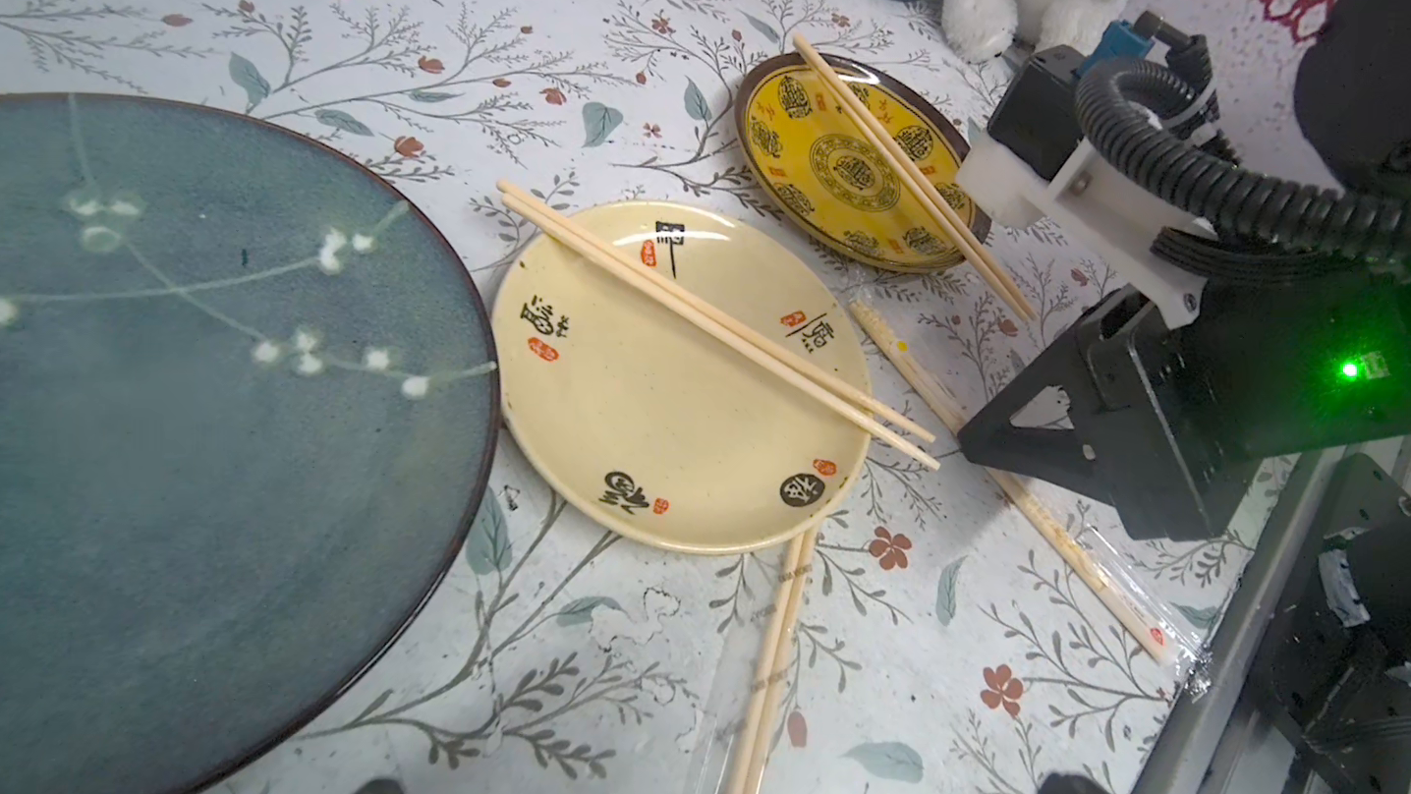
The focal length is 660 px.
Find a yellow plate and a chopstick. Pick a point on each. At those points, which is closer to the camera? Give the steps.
Yellow plate: at (663, 432), depth ≈ 24.7 cm
Chopstick: at (866, 121), depth ≈ 35.1 cm
Comparison: 24.7 < 35.1
Answer: yellow plate
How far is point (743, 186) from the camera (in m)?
0.332
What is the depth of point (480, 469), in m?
0.197
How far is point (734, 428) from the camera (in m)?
0.256
